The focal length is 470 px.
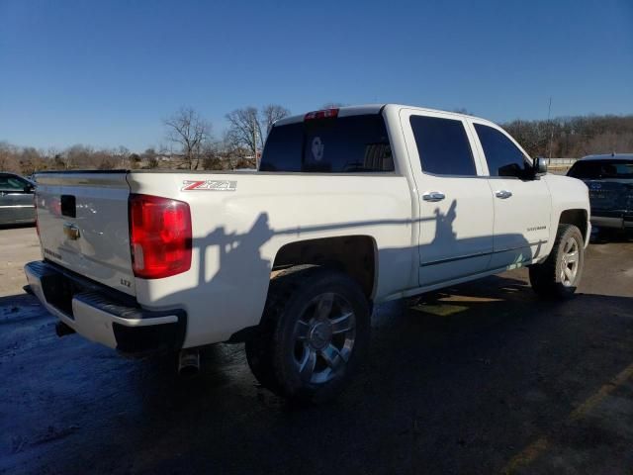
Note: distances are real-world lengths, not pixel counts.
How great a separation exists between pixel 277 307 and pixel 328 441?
84cm

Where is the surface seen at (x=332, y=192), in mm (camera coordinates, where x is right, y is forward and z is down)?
(107, 3092, -296)

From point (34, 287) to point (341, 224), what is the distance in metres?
2.24

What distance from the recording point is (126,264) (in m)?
2.51

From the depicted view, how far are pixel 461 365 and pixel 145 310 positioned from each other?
255cm

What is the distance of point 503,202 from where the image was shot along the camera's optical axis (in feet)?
14.8

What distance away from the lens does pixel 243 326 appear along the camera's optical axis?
2.73 metres

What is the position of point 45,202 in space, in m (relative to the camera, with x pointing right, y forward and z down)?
(-1.94, 3.36, -0.25)

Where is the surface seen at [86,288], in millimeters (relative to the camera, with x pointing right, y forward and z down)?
(-1416, 2891, 314)

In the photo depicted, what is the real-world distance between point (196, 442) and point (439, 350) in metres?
2.27

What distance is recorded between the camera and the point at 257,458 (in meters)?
2.58

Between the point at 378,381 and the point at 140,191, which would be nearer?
the point at 140,191

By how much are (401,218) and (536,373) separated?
1.61 meters

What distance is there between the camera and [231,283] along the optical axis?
2617mm

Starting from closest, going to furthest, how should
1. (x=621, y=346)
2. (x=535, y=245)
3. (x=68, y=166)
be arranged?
(x=621, y=346), (x=535, y=245), (x=68, y=166)

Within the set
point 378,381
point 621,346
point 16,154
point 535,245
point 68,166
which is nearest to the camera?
point 378,381

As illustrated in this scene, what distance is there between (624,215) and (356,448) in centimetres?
899

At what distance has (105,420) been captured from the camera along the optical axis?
3.00m

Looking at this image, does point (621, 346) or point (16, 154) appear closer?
point (621, 346)

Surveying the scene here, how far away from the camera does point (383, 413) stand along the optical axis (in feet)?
9.98

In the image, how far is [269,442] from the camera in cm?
273

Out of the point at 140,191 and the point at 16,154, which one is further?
the point at 16,154

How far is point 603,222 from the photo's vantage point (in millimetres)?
9578
